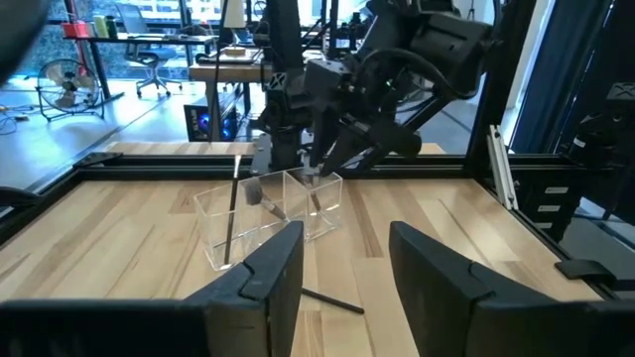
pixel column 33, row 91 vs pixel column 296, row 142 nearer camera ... pixel column 296, row 142
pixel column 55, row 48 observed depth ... 3.46 meters
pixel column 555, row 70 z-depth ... 2.47 meters
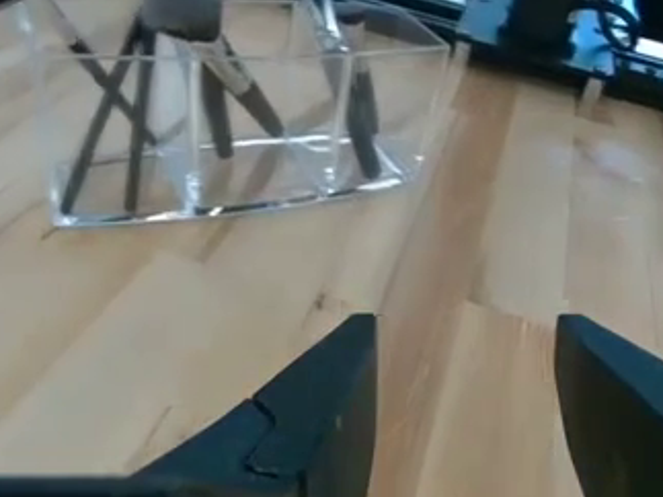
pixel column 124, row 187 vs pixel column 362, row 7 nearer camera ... pixel column 124, row 187
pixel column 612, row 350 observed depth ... 0.09 meters
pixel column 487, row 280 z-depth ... 0.31 meters
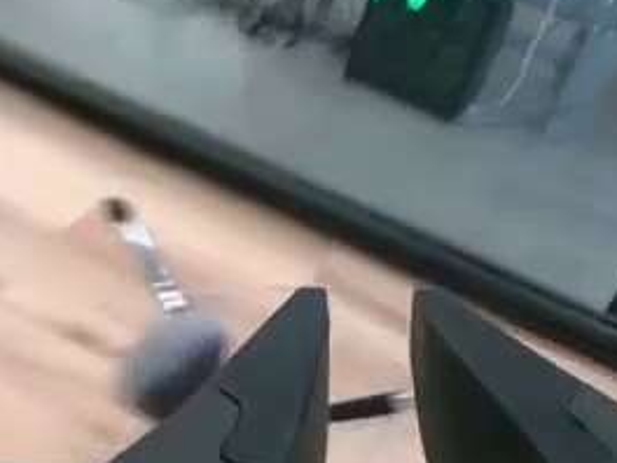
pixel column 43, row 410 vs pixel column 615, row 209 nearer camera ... pixel column 43, row 410
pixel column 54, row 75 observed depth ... 0.45 meters
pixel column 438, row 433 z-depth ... 0.09 meters
